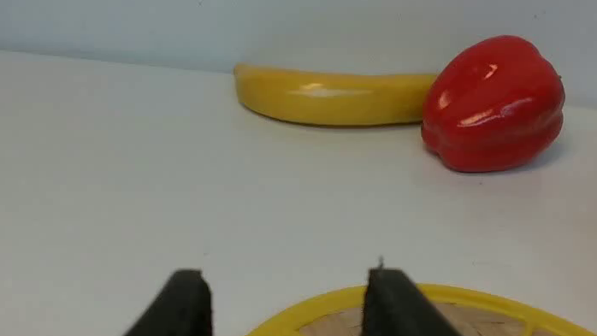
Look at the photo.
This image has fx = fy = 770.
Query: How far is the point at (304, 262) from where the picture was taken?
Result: 0.412 metres
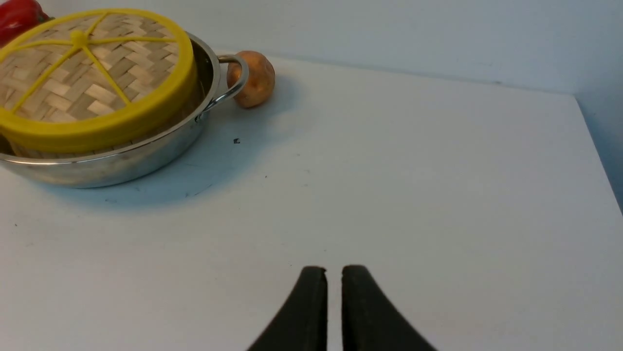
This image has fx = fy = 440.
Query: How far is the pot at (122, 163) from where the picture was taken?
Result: 0.423 metres
